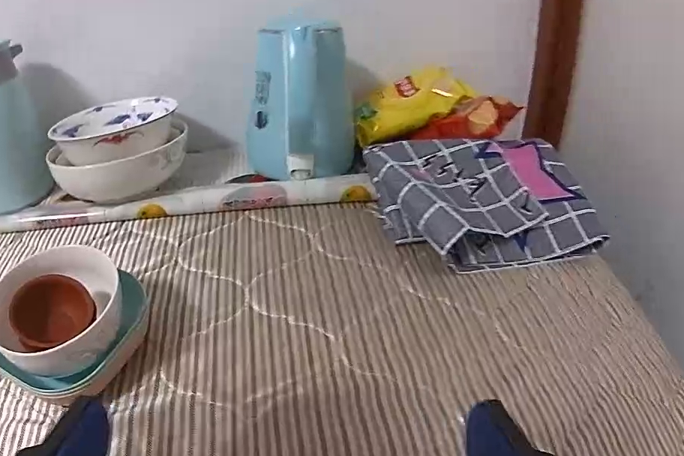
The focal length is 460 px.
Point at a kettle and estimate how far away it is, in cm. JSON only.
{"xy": [301, 127], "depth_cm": 49.0}
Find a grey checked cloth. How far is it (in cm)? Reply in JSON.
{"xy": [489, 205], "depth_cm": 49.1}
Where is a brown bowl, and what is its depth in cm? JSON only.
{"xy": [52, 309], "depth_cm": 34.4}
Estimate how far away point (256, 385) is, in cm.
35.8
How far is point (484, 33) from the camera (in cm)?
62.4
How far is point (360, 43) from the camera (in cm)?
62.8
